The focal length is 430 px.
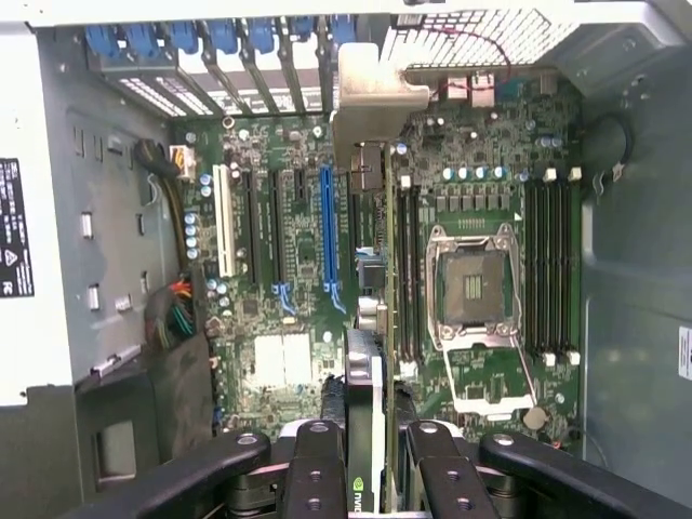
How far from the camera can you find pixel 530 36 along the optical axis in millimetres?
251

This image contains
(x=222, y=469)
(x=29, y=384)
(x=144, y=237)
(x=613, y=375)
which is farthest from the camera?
(x=613, y=375)

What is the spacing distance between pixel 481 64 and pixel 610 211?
0.145 meters

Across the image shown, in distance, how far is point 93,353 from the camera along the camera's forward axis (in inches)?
8.72

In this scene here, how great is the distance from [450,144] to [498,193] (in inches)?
2.19

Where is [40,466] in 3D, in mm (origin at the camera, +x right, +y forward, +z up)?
(-148, 204, -98)

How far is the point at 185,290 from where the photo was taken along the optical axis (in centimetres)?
31.5

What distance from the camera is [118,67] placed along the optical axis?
22.4cm

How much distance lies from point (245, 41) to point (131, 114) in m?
0.102

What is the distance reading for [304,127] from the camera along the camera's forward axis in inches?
13.26

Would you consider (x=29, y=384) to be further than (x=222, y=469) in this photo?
Yes

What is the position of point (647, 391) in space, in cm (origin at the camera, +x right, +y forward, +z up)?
(20.1, 28.0, -8.5)

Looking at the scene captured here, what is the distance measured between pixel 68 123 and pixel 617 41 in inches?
11.45

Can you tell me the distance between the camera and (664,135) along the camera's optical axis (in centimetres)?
25.5

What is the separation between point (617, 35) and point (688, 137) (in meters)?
0.070

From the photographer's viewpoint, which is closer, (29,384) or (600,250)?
(29,384)

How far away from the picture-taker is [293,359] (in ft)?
1.139

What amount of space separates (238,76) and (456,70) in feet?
0.507

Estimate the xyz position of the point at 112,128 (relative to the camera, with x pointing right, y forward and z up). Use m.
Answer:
(-0.138, 0.250, 0.081)

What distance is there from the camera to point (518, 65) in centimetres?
30.1

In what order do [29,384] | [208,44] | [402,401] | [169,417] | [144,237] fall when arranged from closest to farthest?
[402,401], [29,384], [208,44], [169,417], [144,237]

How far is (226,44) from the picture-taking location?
21.6cm

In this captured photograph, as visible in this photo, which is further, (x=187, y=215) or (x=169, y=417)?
(x=187, y=215)
